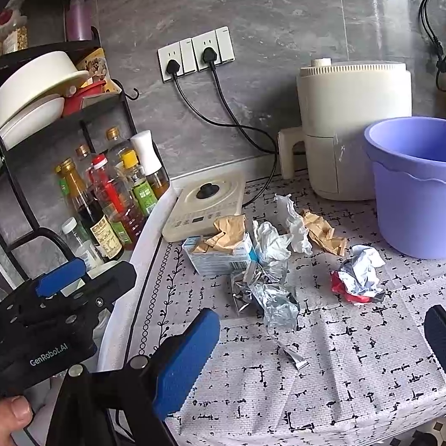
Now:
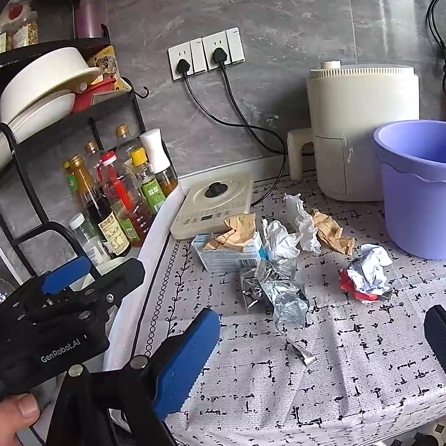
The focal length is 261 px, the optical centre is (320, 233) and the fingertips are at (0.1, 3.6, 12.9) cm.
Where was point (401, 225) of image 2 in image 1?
[394, 224]
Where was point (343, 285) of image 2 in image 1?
[334, 287]
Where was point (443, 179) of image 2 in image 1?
[436, 177]
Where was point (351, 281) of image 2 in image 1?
[341, 283]
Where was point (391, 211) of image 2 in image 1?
[384, 210]
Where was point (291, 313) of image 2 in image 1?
[282, 316]
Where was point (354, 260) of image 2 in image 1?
[345, 261]
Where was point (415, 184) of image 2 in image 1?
[407, 182]
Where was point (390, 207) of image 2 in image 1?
[382, 206]
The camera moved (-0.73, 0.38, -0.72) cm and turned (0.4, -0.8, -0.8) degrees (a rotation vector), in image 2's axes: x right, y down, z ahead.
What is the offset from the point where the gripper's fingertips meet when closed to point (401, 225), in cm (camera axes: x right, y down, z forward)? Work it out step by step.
Same point in image 1: (394, 224)
Lens distortion: small
Without the rotation = (394, 224) rotated by (-0.4, 0.8, 0.8) degrees = (398, 227)
Parallax in x = 398 − 401 = -3 px, too small to triangulate
Depth by eye ≈ 35.4 cm
Right of the camera ≈ 11.4 cm
Down from the camera ≈ -1.2 cm
From the fingertips = (right, down, depth) − fingertips = (11.4, -1.2, 35.4) − (0.1, 3.6, 12.9) = (11.3, -4.8, 22.5) cm
Would the fingertips close on that exact spot? no
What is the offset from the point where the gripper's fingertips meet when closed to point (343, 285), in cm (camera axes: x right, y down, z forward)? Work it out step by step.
Same point in image 1: (334, 287)
Lens distortion: small
Without the rotation = (334, 287) rotated by (-0.4, 0.8, 0.8) degrees = (337, 289)
Parallax in x = 337 − 343 = -6 px, too small to triangulate
Depth by eye ≈ 30.2 cm
Right of the camera = (x − centre x) × depth ÷ focal length = (343 − 320) × 30.2 ÷ 261 = 2.7 cm
Down from the camera = (y − centre y) × depth ÷ focal length = (285 − 233) × 30.2 ÷ 261 = 6.0 cm
From the fingertips = (right, down, depth) − fingertips = (2.7, 6.0, 30.2) − (0.1, 3.6, 12.9) = (2.6, 2.4, 17.3) cm
Would the fingertips close on that exact spot? no
